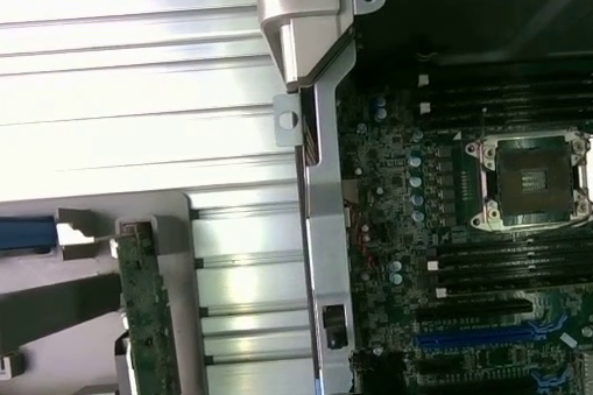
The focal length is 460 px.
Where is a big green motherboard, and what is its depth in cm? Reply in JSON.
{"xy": [530, 209], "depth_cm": 35.1}
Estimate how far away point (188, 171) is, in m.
0.366
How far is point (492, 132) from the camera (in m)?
0.349
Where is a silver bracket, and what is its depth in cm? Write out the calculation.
Pixel: (287, 104)
Edge pixels: (286, 95), (289, 146)
Span in pixels = √((289 − 286)² + (146 − 95)²) = 51 px
Physical span ≈ 2.4 cm
Depth = focal length × physical span ÷ span in pixels = 460 × 2.4 ÷ 51 = 21.6 cm
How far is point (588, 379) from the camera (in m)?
0.351
